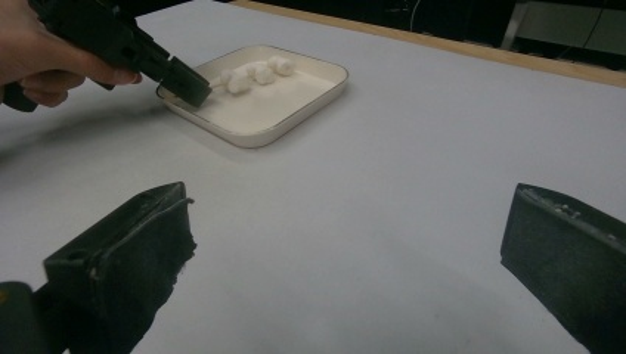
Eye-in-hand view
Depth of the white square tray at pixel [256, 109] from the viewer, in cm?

Roughly 30.6 cm.

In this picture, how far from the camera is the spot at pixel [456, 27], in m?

Roughly 1.644 m.

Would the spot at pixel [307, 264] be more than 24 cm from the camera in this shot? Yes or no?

No.

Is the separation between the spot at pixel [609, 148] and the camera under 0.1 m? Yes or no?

No.

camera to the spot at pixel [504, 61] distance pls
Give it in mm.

Roughly 403 mm.

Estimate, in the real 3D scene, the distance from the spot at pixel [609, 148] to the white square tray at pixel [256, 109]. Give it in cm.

Roughly 29.5 cm.

